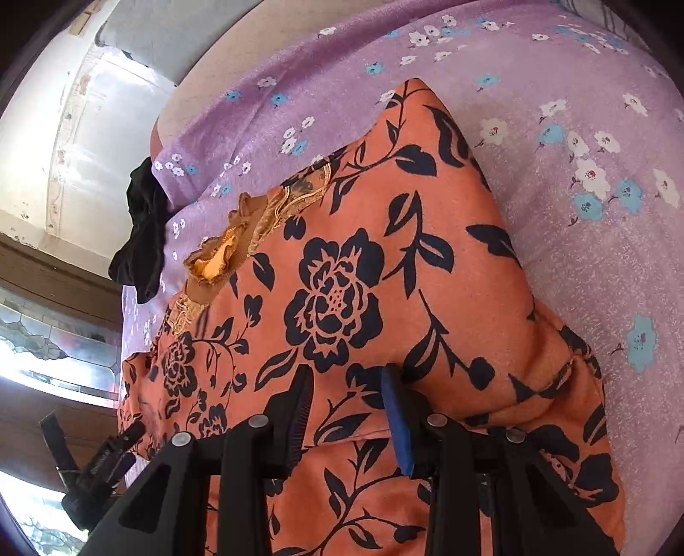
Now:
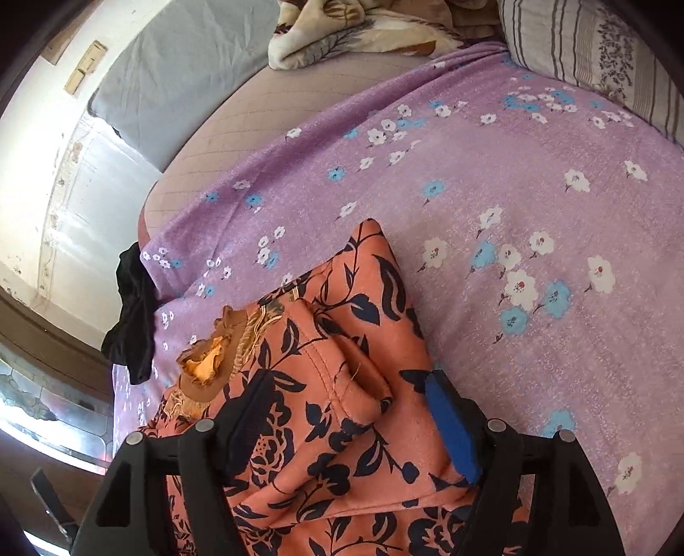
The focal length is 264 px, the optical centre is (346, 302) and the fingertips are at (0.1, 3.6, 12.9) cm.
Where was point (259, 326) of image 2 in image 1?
[281, 208]
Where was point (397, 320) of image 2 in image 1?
[460, 167]
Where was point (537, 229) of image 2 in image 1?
[601, 129]
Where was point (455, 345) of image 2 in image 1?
[526, 221]
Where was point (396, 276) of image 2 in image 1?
[455, 126]
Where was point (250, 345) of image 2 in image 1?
[268, 228]
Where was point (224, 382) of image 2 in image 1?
[233, 272]
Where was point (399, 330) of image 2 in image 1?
[464, 178]
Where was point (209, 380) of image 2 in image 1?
[217, 276]
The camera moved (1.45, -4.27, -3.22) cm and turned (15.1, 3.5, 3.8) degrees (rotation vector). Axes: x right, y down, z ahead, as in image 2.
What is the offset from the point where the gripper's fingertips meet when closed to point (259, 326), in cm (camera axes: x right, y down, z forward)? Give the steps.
Match in image 1: (281, 208)
Lens distortion: too large to triangulate
Estimated depth ~ 24.9 cm
Right of the camera ~ -8.6 cm
Down from the camera ~ 2.4 cm
Offset = (right, down, depth) - fingertips = (-8.6, 2.4, 24.9) - (0.1, 3.6, 12.9) = (-8.7, -1.2, 12.0) cm
Is that point where the fingertips would close? no
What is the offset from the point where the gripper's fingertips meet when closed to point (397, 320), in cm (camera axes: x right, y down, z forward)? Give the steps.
Match in image 1: (460, 167)
Lens distortion: too large to triangulate
Estimated depth ~ 14.0 cm
Right of the camera = (x - centre x) * depth / focal length = (397 - 346) * 14.0 / 264 = 2.7 cm
Down from the camera = (y - centre y) * depth / focal length = (320 - 302) * 14.0 / 264 = 1.0 cm
Offset = (right, down, depth) - fingertips = (2.7, 1.0, 14.0) - (0.1, 3.6, 12.9) = (2.6, -2.6, 1.1) cm
Is that point where the fingertips would close? no
